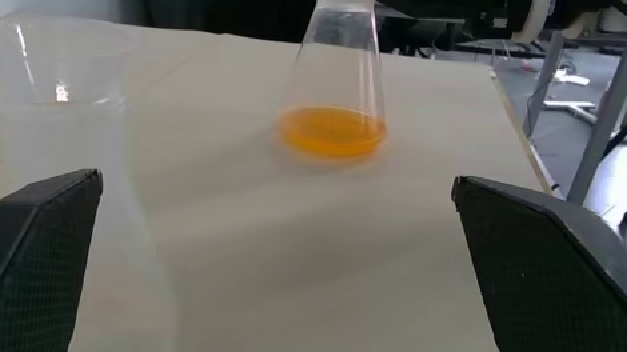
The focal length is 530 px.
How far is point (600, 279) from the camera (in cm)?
6.2
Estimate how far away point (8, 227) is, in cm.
6.9
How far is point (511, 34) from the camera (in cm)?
31.8
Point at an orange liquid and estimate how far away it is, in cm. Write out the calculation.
Pixel: (338, 132)
Edges: (278, 127), (383, 136)
Span in the image = √((383 − 278)² + (136 − 127)²) = 105 px
Actual span ≈ 8.1 cm
Distance = focal length × actual span ÷ span in the image = 530 × 8.1 ÷ 105 = 40.9 cm
